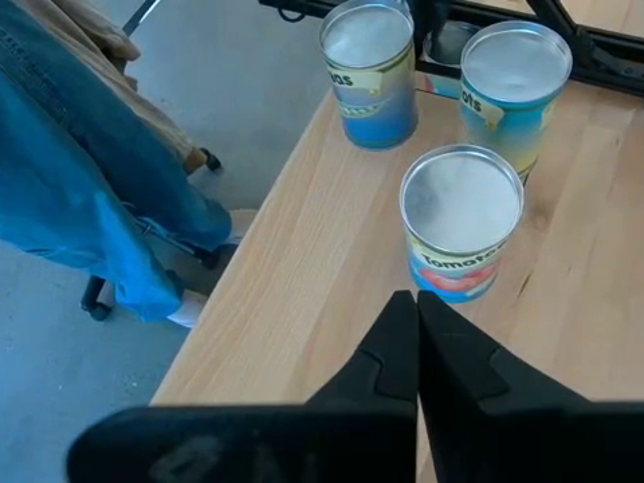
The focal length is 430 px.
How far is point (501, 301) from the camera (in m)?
0.453
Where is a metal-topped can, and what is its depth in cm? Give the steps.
Location: (463, 189)
Edges: (399, 197), (505, 241)
Size in the image = sqrt((505 - 399)^2 + (241 - 197)^2) = 115 px
True size ≈ 6.1 cm
Distance = focal length * true size / size in the image = 430 * 6.1 / 115 = 22.8 cm
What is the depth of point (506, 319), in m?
0.444
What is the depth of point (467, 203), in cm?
23.7
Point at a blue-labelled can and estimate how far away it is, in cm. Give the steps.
Location: (366, 27)
Edges: (330, 76), (413, 72)
Size in the image = sqrt((413 - 330)^2 + (76 - 72)^2) = 83 px
True size ≈ 5.9 cm
Distance = focal length * true size / size in the image = 430 * 5.9 / 83 = 30.6 cm
